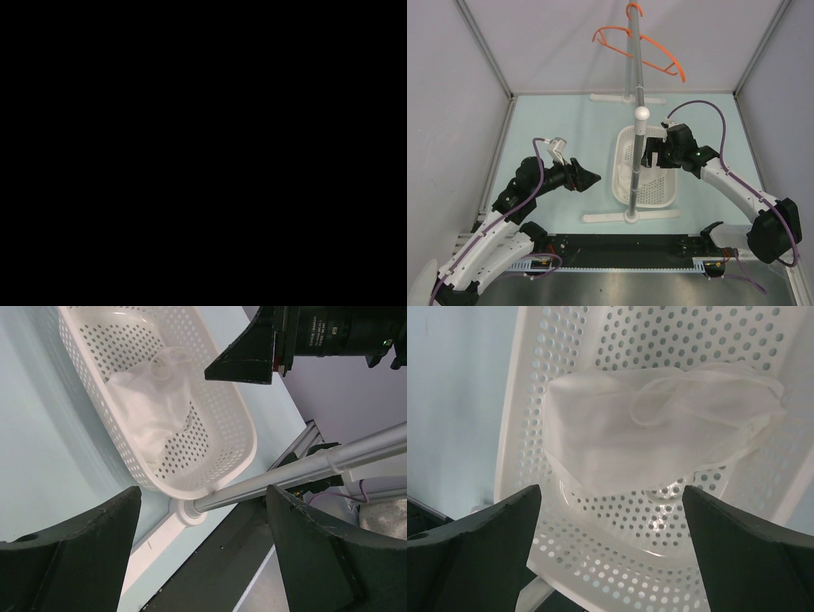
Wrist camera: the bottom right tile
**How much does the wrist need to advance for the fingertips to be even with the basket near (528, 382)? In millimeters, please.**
124

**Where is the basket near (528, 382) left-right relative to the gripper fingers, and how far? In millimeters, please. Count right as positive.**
-79

